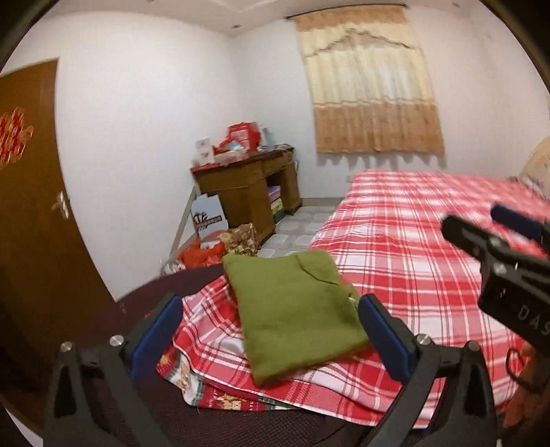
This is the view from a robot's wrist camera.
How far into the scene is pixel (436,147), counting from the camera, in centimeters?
151
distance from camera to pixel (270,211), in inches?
75
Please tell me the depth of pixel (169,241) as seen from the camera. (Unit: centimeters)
155
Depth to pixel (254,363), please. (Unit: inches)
10
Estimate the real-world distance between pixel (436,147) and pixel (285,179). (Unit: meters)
1.74
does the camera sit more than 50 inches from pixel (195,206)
Yes.
